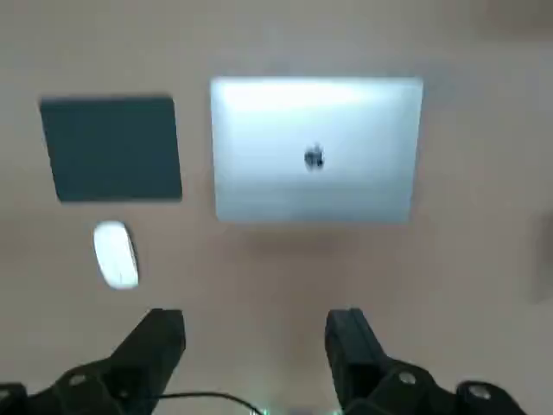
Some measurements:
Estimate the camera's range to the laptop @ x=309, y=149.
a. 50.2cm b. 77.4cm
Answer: a
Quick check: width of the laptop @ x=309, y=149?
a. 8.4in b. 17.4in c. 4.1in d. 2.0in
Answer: a
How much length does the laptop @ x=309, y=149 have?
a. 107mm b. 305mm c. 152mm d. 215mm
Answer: b
